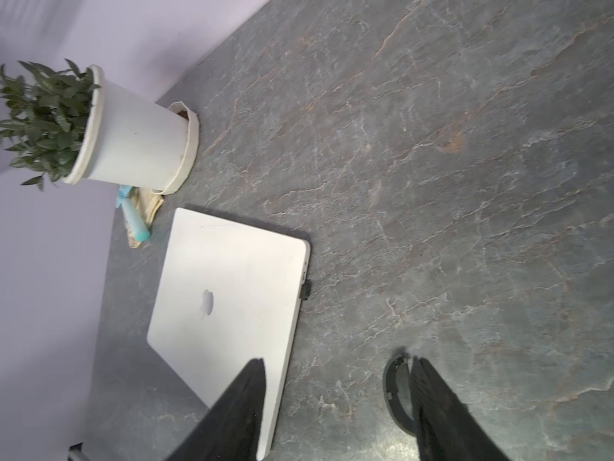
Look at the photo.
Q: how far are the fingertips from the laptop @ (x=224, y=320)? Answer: 11.8 inches
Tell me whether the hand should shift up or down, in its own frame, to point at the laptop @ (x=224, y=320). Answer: down
